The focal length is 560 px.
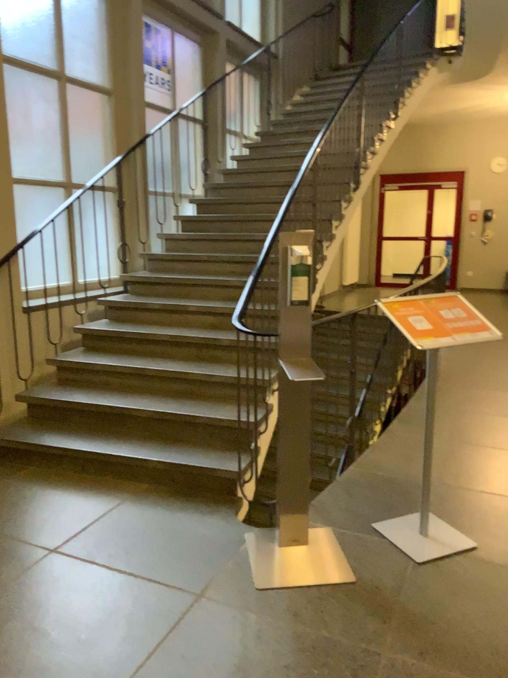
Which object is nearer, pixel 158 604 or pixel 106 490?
pixel 158 604

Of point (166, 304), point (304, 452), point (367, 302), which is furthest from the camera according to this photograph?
point (166, 304)

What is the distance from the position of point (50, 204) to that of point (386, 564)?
3.25 meters

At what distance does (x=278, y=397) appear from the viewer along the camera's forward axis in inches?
92.2

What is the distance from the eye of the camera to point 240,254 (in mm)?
4605

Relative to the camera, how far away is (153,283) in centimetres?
457

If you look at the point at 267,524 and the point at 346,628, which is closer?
the point at 346,628

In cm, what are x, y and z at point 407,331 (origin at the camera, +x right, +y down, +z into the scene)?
(61, 0, 219)

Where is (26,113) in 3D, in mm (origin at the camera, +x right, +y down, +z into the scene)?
(-1552, -1490, 3820)

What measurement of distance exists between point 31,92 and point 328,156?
231 cm

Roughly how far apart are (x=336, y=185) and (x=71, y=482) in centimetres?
310

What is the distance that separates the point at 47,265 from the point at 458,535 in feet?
10.2

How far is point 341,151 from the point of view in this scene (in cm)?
468

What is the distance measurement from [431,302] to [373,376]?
103cm

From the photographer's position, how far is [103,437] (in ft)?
10.7

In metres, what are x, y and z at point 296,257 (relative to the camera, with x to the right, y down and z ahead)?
(0.17, -0.29, 2.19)

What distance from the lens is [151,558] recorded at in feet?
7.62

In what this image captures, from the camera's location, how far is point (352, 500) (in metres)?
2.82

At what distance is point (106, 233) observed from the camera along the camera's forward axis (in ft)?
14.5

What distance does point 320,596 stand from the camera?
2.10 meters

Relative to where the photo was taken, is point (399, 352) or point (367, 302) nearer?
point (367, 302)

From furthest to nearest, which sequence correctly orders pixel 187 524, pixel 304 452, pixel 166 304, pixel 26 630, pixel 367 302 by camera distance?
pixel 166 304, pixel 367 302, pixel 187 524, pixel 304 452, pixel 26 630

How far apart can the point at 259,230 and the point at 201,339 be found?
133 centimetres
